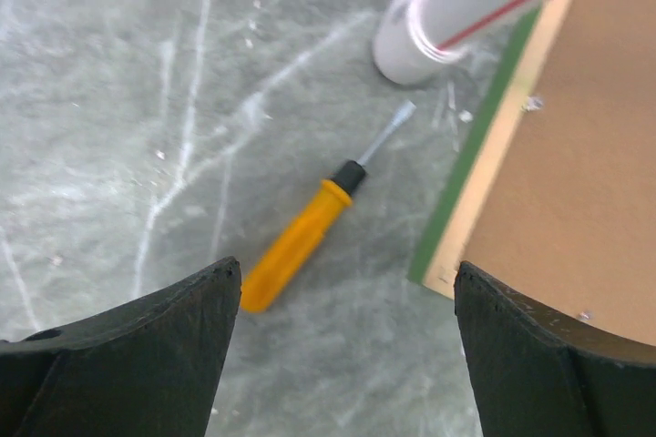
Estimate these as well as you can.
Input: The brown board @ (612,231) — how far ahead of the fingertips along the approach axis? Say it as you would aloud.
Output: eight centimetres
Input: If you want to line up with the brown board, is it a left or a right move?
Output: right
